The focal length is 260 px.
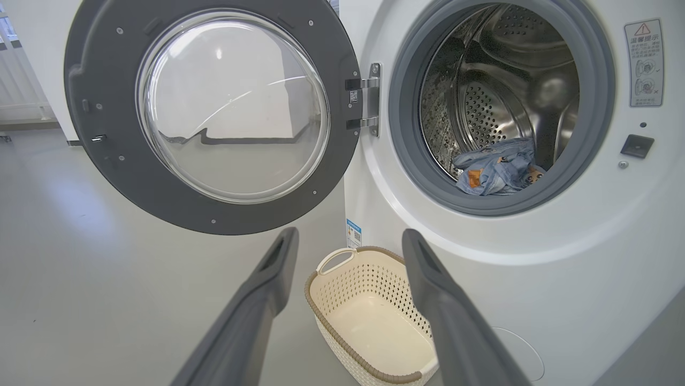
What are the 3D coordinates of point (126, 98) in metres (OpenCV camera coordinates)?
(-0.292, -0.127, 0.348)

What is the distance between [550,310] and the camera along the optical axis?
36.0 cm

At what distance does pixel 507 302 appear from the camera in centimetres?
41.0

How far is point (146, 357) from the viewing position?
1.698 feet

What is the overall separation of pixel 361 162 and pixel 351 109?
0.435ft

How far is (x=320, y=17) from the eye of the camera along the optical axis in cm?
40.5

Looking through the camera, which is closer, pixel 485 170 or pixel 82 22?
pixel 82 22

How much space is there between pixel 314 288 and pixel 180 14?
50.4cm

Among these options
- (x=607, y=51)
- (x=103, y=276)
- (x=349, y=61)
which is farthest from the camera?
(x=103, y=276)

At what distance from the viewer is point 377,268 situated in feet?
2.030

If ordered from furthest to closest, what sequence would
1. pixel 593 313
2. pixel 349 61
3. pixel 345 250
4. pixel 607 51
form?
pixel 345 250, pixel 349 61, pixel 593 313, pixel 607 51

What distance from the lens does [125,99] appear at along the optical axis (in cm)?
34.7

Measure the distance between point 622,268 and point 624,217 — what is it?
60 mm

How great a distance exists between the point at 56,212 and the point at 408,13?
4.799ft

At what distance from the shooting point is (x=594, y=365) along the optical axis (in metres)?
0.331

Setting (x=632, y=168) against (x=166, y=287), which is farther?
(x=166, y=287)

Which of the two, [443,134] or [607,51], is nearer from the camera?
[607,51]

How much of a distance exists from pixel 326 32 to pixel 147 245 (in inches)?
33.75

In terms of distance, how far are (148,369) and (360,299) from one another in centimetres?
45.7

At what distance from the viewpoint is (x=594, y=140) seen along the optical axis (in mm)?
280

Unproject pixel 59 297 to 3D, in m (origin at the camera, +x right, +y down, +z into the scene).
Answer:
(-0.744, 0.278, 0.654)

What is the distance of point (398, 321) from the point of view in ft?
1.934

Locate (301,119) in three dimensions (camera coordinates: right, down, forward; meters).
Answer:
(-0.069, -0.125, 0.451)
